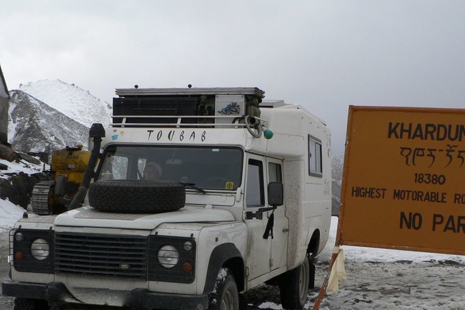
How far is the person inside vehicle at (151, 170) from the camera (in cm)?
611.7
